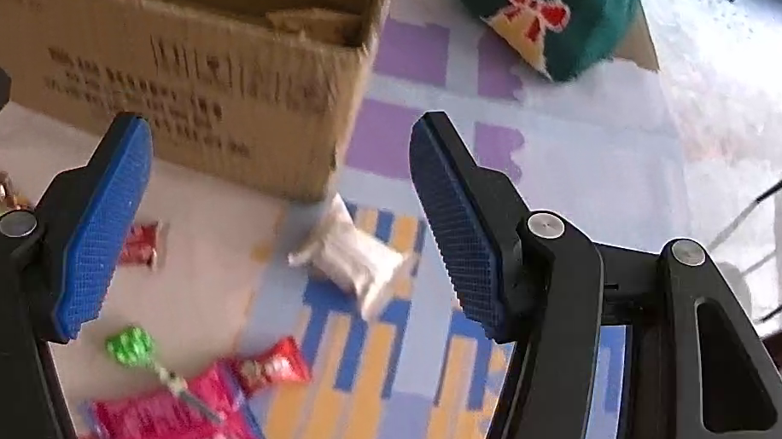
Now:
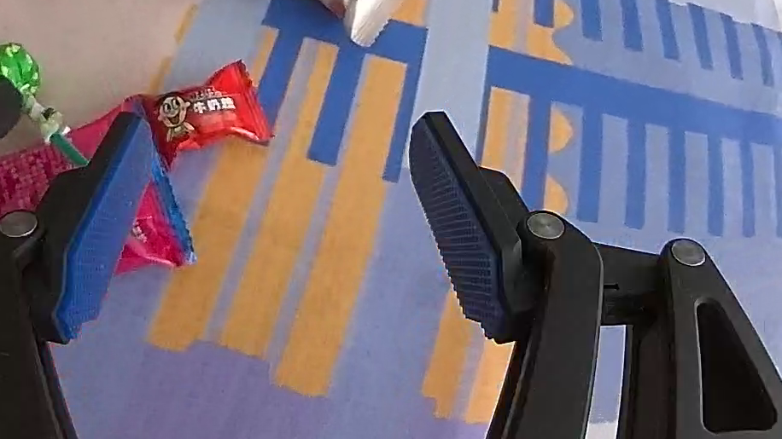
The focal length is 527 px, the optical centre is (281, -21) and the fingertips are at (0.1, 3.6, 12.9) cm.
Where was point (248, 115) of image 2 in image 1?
[297, 367]
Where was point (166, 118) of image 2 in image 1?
[246, 373]
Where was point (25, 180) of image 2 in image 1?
[158, 415]
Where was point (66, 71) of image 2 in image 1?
[170, 337]
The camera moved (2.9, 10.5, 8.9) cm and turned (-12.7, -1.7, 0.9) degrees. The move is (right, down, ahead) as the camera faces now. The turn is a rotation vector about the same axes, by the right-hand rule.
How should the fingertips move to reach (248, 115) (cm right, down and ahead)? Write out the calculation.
In image 1: (297, 367)
Lens distortion: too large to triangulate
Depth ~ 16.7 cm
Right of the camera = (x - centre x) * depth / focal length = (248 - 281) * 16.7 / 527 = -1.0 cm
Down from the camera = (y - centre y) * depth / focal length = (115 - (-21)) * 16.7 / 527 = 4.3 cm
Offset = (right, down, depth) - fingertips = (-1.0, 4.3, 16.7) - (0.1, 3.6, 12.9) = (-1.1, 0.7, 3.8) cm
Would closing now pinch that exact spot? no
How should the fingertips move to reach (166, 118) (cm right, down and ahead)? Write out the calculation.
In image 1: (246, 373)
Lens distortion: noticeable, but triangulation still works here
Corrected for the turn = (246, 373) rotated by (12.7, 1.7, -0.9) degrees = (270, 215)
Disparity in x = 270 - 166 = 104 px
Pixels from centre = 270 - 281 = -11 px
Depth = (focal length * move right - pixels from centre * move ahead) / disparity = (527 * 2.9 - (-11) * 8.9) / 104 = (1528.3 - (-97.9)) / 104 = 1626.2 / 104 = 15.6 cm
Right of the camera ~ -3.6 cm
Down from the camera ~ 4.3 cm
Offset = (right, down, depth) - fingertips = (-3.6, 4.3, 15.6) - (0.1, 3.6, 12.9) = (-3.7, 0.7, 2.7) cm
Would closing now pinch that exact spot? no
